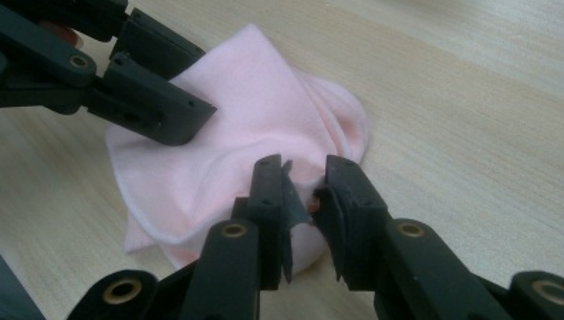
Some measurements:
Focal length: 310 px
distance from camera to the point at (463,290)? Answer: ~5.1 centimetres
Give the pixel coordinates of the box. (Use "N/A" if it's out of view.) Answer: N/A
Find the cloth. Give the pixel, then the depth in cm. (Use "N/A" if it's out of view.) Answer: (259,111), 10.8 centimetres
